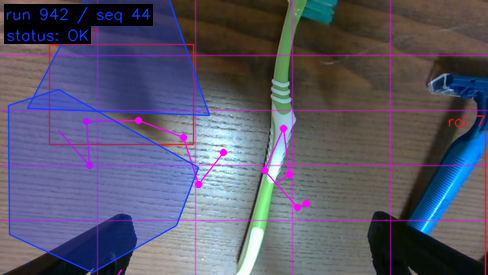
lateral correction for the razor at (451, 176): Right
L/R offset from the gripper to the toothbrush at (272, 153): Right 14 millimetres
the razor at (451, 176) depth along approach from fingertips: 32 millimetres
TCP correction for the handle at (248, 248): Right 2 millimetres, down 53 millimetres
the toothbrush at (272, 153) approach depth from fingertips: 35 millimetres
